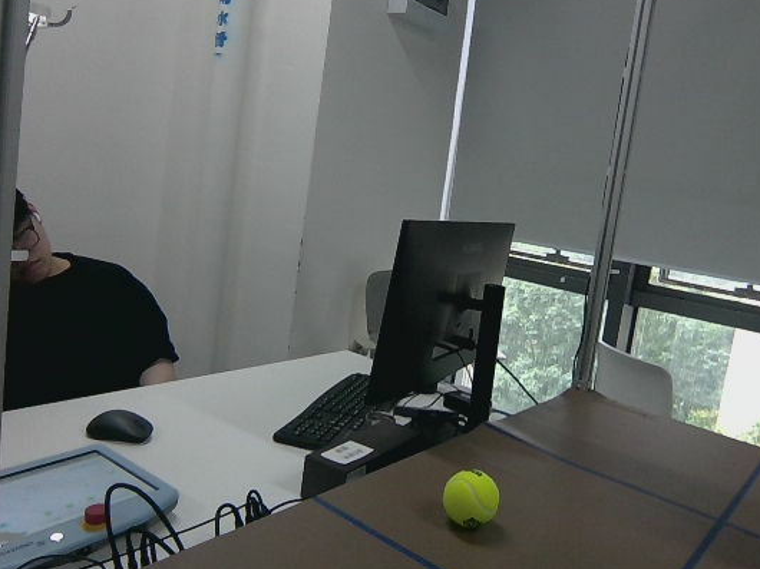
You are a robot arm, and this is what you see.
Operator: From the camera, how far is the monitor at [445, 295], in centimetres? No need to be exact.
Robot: It's roughly 125 centimetres from the lens.
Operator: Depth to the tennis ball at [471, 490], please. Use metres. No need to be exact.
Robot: It's about 0.80 metres away.
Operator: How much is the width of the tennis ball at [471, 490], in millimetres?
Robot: About 66 millimetres across.
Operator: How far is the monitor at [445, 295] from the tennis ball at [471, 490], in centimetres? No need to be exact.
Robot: I'd say 50 centimetres.
